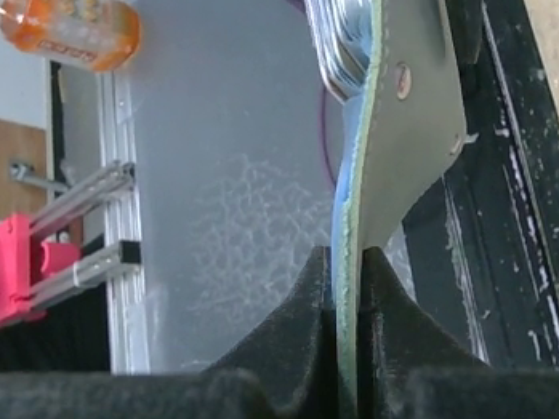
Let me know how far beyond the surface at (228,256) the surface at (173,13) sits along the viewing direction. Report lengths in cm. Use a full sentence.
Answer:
The difference in camera distance, the surface at (173,13) minus the surface at (228,256), is 13.4 cm.
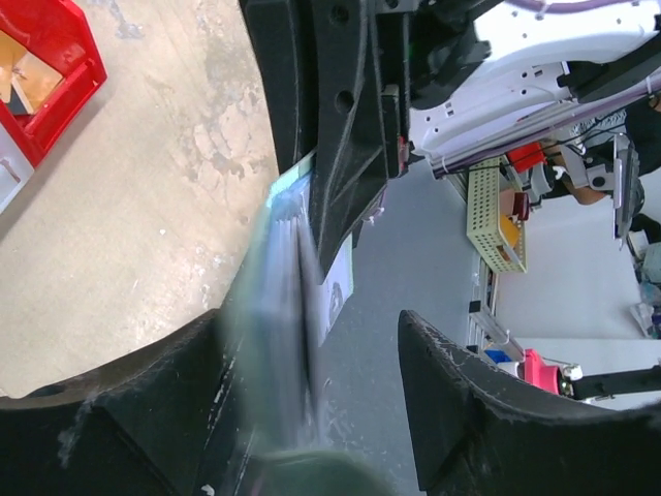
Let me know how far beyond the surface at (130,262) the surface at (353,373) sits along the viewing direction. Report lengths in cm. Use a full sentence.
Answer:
The difference in camera distance, the surface at (353,373) minus the surface at (130,262), is 19.0 cm.
